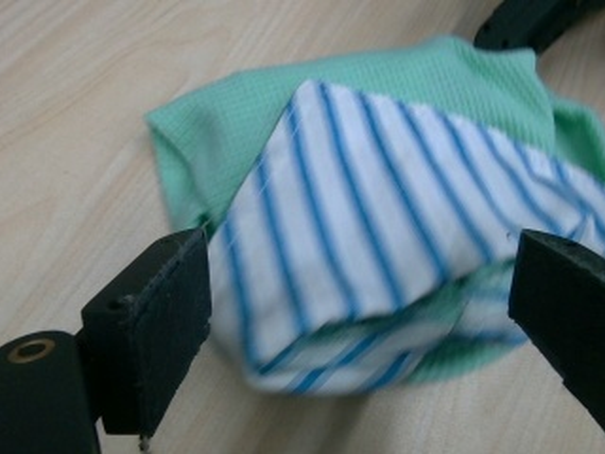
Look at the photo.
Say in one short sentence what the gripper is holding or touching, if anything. The gripper's fingers are open on either side of the crumpled fabric, and it doesn't appear to be gripping anything.
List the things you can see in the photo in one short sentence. A green cloth, a white cloth with blue stripes, black gripper fingers and a light wood-grain surface are in view, along with a dark object at the top right.
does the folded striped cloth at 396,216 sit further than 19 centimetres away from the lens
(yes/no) No.
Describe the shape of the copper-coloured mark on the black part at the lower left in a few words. A small oval ring.
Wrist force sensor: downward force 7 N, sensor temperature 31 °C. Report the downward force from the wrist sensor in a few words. 7 N
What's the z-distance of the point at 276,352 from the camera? Around 9.9 centimetres.
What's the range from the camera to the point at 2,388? Around 5.6 centimetres.
